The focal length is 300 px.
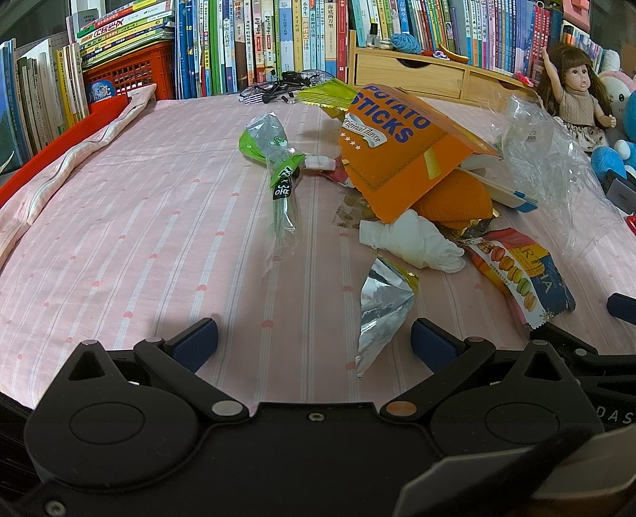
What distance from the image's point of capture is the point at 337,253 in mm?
194

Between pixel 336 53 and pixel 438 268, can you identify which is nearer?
pixel 438 268

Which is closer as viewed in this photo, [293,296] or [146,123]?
[293,296]

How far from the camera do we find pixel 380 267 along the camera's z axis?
0.559 feet

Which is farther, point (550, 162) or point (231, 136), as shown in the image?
point (231, 136)

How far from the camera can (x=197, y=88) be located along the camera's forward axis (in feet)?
1.703

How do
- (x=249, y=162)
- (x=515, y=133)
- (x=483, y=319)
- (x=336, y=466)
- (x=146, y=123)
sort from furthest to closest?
(x=146, y=123), (x=249, y=162), (x=515, y=133), (x=483, y=319), (x=336, y=466)

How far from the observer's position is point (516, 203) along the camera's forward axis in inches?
8.30

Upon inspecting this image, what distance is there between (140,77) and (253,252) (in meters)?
0.554

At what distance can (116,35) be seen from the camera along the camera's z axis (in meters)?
0.388

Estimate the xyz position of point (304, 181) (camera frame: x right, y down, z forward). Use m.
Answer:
(-0.010, -0.061, 0.255)

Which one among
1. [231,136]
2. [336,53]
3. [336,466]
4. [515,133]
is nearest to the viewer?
[336,466]

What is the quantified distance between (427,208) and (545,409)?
6.27 inches

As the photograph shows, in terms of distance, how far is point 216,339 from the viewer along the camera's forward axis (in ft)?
0.468

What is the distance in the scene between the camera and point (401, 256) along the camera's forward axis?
7.05 inches

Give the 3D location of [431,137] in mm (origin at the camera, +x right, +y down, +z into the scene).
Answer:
(83, -81, 191)

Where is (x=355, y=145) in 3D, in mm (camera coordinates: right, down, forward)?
(29, -77, 207)

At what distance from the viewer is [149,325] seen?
151 millimetres

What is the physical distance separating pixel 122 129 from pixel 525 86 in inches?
32.48

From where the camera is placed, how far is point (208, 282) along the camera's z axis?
17.5 cm

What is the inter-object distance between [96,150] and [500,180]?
0.513m

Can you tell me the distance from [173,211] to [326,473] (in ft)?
0.761

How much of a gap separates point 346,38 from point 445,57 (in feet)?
0.708
